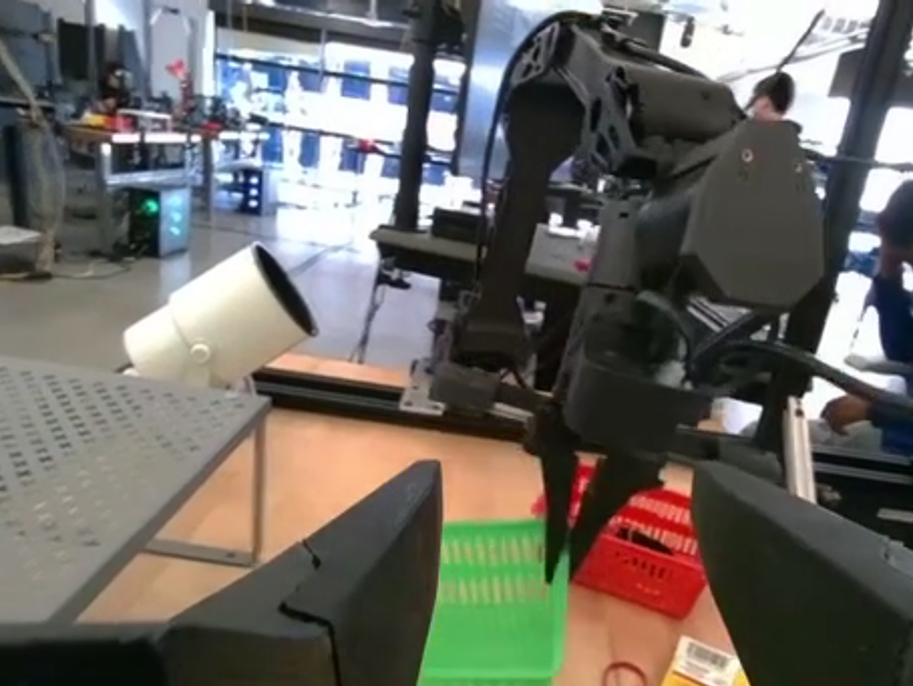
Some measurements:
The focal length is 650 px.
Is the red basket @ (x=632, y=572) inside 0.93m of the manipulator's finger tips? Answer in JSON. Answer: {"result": true}
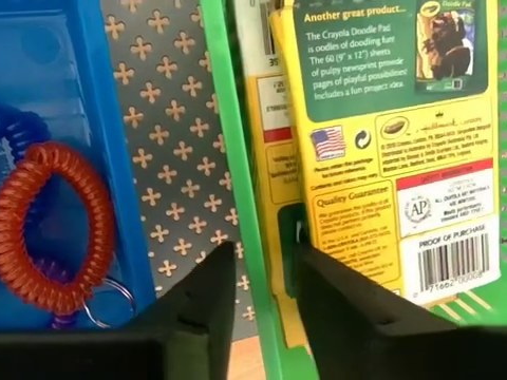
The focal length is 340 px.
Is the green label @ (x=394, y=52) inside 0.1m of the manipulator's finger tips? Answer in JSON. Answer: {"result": true}
